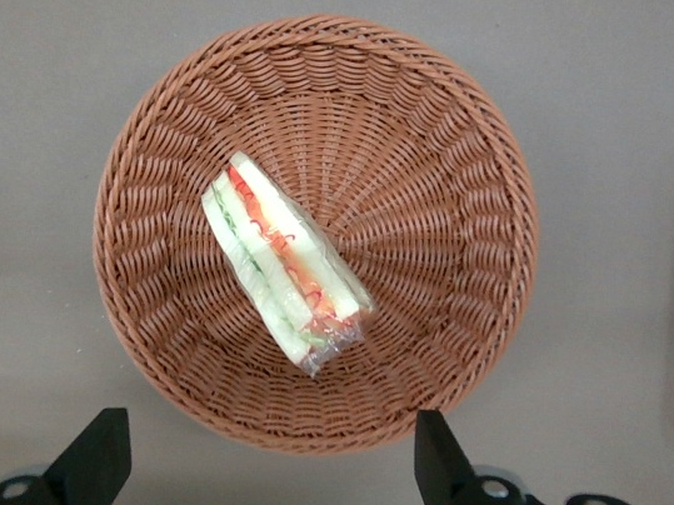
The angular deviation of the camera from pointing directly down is 10 deg.
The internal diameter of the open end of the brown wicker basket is 11in.
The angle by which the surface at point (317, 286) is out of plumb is 49 deg.
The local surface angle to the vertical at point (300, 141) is 87 deg.
